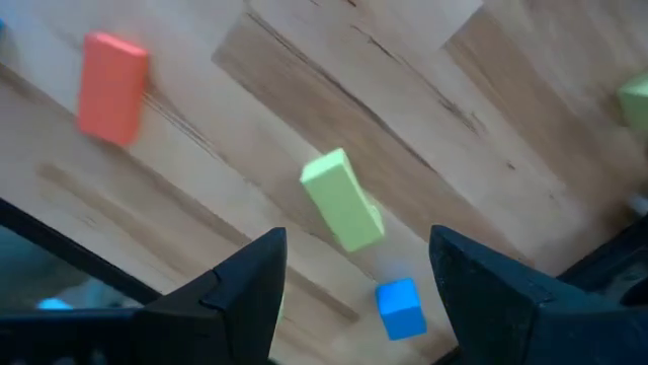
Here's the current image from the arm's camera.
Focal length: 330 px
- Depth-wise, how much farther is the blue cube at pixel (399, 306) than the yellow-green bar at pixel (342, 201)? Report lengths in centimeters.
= 4
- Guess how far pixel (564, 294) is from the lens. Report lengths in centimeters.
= 6
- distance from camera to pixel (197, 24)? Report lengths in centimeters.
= 20
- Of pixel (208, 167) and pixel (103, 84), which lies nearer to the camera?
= pixel (103, 84)
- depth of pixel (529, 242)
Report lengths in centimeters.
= 26
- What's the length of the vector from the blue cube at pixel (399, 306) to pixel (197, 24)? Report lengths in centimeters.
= 24
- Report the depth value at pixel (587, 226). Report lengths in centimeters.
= 25
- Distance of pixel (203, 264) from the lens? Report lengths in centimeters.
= 26
